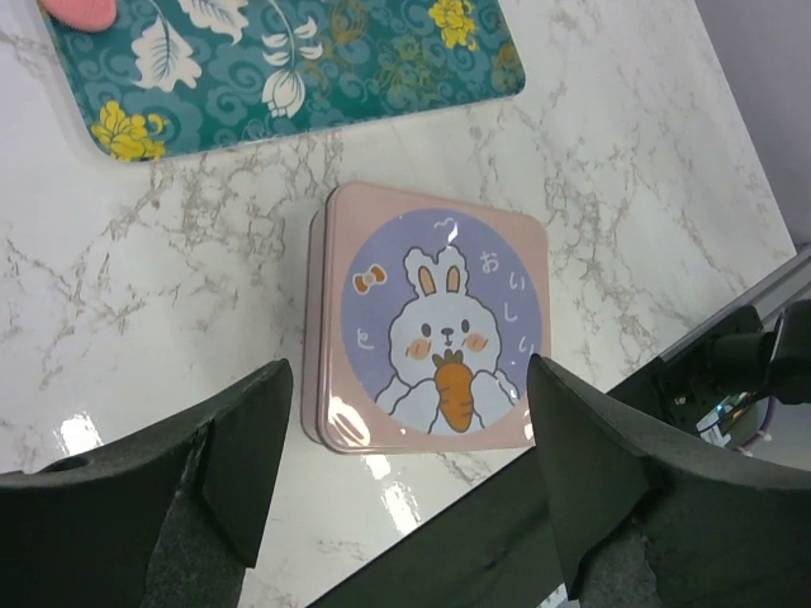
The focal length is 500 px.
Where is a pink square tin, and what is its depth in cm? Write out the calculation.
Location: (426, 326)
Edges: (422, 451), (433, 198)
Apparent size = sqrt((433 - 422)^2 + (451 - 198)^2) = 253 px
Real size ≈ 17.8 cm
Distance from the camera = focal length * real size / apparent size = 500 * 17.8 / 253 = 35.2 cm
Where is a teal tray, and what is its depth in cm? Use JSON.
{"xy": [186, 76], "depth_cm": 35.5}
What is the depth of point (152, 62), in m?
0.347
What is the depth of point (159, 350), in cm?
32.7
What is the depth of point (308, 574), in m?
0.347
